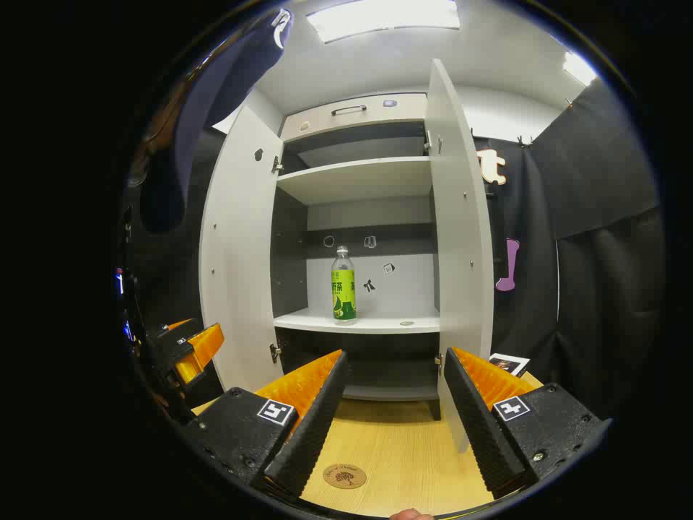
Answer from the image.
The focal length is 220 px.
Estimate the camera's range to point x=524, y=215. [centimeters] It's roughly 78.9 centimeters from the lens.
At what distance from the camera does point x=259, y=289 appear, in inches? Roughly 22.0 inches.
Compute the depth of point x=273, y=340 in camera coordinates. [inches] It's 22.7 inches away.
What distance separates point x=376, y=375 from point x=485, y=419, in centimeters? About 60.4 centimeters apart.
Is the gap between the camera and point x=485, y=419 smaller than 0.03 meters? No.
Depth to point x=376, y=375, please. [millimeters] The depth is 565 millimeters.
